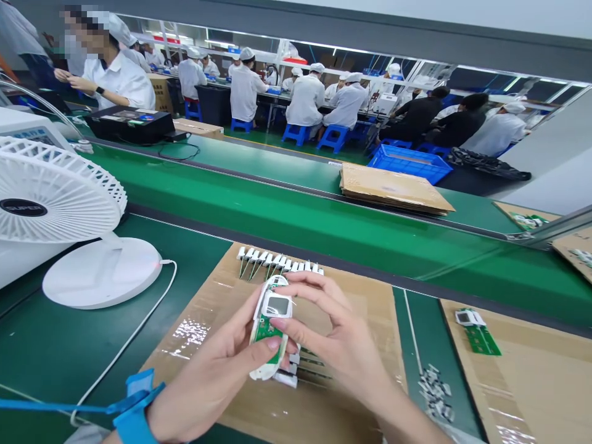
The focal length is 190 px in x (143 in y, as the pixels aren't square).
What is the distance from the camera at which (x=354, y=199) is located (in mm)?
730

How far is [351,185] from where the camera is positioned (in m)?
0.689

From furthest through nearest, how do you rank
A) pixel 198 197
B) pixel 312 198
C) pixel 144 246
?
pixel 312 198, pixel 198 197, pixel 144 246

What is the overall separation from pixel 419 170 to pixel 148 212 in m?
2.064

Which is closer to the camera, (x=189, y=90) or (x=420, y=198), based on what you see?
(x=420, y=198)

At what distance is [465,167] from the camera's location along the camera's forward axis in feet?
5.827

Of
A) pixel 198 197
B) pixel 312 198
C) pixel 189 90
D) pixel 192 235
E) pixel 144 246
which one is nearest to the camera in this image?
pixel 144 246

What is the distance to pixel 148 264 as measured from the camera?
333 mm

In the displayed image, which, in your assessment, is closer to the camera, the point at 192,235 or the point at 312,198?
the point at 192,235

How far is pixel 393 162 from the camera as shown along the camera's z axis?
1.773m

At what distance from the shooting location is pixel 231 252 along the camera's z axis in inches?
16.12

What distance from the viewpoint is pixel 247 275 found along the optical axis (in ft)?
1.231

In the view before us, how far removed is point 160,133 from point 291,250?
36.11 inches

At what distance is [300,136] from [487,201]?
284.2cm

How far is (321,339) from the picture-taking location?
17.5 cm

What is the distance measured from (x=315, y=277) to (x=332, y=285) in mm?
21

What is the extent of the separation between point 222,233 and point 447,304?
0.524 metres

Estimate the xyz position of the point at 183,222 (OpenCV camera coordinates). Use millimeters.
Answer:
(-286, 1, 458)

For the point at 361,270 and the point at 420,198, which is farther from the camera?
the point at 420,198

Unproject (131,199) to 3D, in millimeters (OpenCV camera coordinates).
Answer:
(-478, -88, 503)

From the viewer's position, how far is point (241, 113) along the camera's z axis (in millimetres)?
3176

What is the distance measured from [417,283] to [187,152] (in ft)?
3.287

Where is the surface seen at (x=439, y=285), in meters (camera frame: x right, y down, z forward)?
(0.326, 0.195, 0.489)
